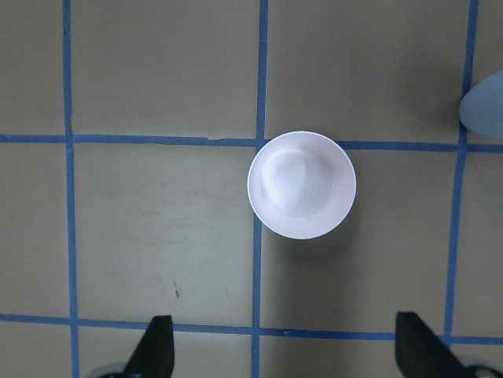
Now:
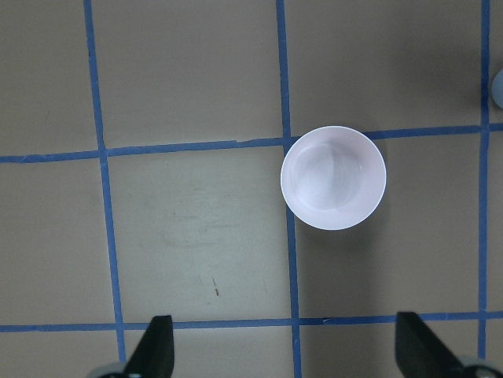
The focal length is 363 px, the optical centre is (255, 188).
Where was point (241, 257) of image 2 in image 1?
[204, 259]
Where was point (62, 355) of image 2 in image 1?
[11, 346]
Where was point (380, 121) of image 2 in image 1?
[356, 131]
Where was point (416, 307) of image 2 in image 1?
[380, 325]
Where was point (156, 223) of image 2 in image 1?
[119, 216]
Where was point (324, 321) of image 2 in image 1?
[285, 333]
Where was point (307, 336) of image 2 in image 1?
[268, 347]
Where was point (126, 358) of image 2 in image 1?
[78, 355]
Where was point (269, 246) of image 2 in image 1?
[234, 250]
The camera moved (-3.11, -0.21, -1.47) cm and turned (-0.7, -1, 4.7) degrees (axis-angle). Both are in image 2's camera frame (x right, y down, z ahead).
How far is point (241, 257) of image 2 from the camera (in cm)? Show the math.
Match in image 1: (204, 259)
Lens distortion: small
Without the rotation = (204, 259) rotated by (0.7, 1, -4.7) degrees = (216, 258)
Disparity in x = 216 - 241 = -25 px
Pixels from centre = 216 - 255 = -39 px
Depth = (focal length × move right - pixels from centre × move ahead) / disparity = (363 × (-3.11) - (-39) × (-1.47)) / (-25) = (-1128.93 - 57.33) / (-25) = -1186.26 / (-25) = 47.5 cm
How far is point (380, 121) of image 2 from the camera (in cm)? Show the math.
Match in image 1: (356, 131)
Lens distortion: small
Without the rotation = (356, 131) rotated by (0.7, 1, -4.7) degrees = (358, 118)
Disparity in x = 358 - 380 = -22 px
Pixels from centre = 358 - 255 = 103 px
Depth = (focal length × move right - pixels from centre × move ahead) / disparity = (363 × (-3.11) - 103 × (-1.47)) / (-22) = (-1128.93 - (-151.41)) / (-22) = -977.52 / (-22) = 44.4 cm
